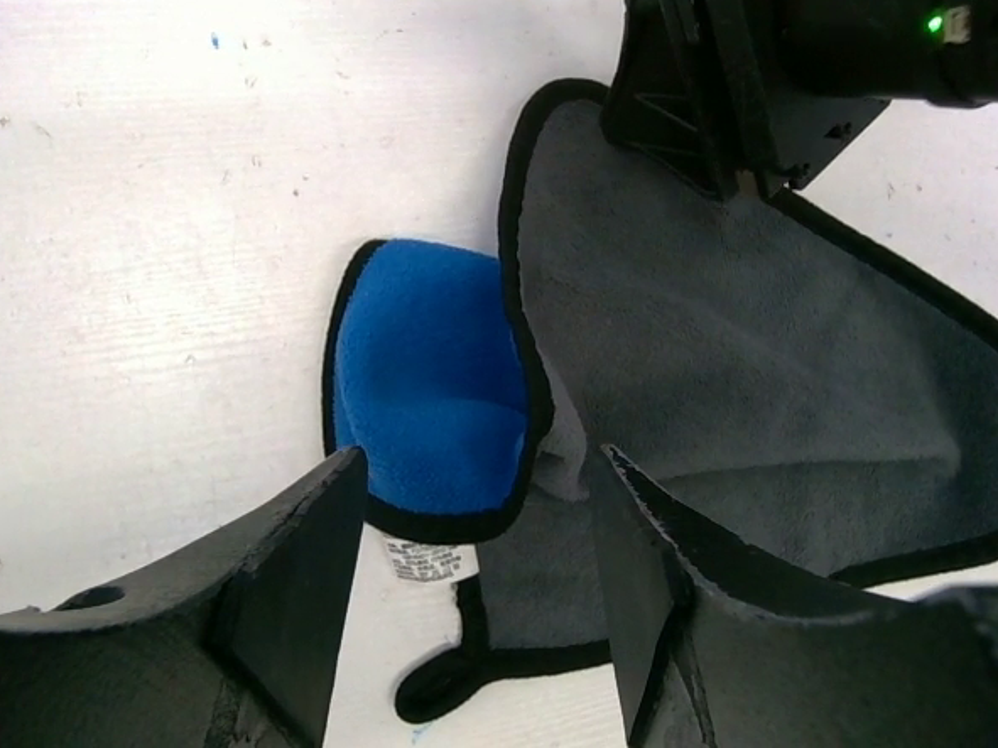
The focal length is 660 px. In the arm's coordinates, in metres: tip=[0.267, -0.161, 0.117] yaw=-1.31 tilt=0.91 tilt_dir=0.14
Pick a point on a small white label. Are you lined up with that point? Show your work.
Small white label: pixel (421, 563)
Spot straight below the gripper: (456, 436)
Error right in the image ≈ -0.009 m
Error up in the image ≈ -0.050 m
Image right, in the arm's axes = (cos(yaw), sin(yaw)) = (cos(-1.31), sin(-1.31)) = (0.258, -0.966)
Image up, in the arm's axes = (-sin(yaw), cos(yaw)) = (0.966, 0.258)
Move = error right × image right + error up × image up = -0.009 × (0.258, -0.966) + (-0.050) × (0.966, 0.258) = (-0.051, -0.004) m
Goal = tip + move = (0.267, -0.161) + (-0.051, -0.004) = (0.216, -0.165) m
Length of the move = √((-0.051)² + (-0.004)²) = 0.051 m
Lined up (within 0.02 m)? 0.051 ≥ 0.02, so no
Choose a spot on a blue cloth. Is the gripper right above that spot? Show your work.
Blue cloth: pixel (428, 377)
Spot straight below the gripper: (456, 436)
Error right in the image ≈ -0.008 m
Error up in the image ≈ 0.020 m
Image right, in the arm's axes = (cos(yaw), sin(yaw)) = (cos(-1.31), sin(-1.31)) = (0.258, -0.966)
Image up, in the arm's axes = (-sin(yaw), cos(yaw)) = (0.966, 0.258)
Move = error right × image right + error up × image up = -0.008 × (0.258, -0.966) + 0.020 × (0.966, 0.258) = (0.017, 0.013) m
Goal = tip + move = (0.267, -0.161) + (0.017, 0.013) = (0.284, -0.148) m
Length of the move = √(0.017² + 0.013²) = 0.021 m
Lined up (within 0.02 m)? 0.021 ≥ 0.02, so no
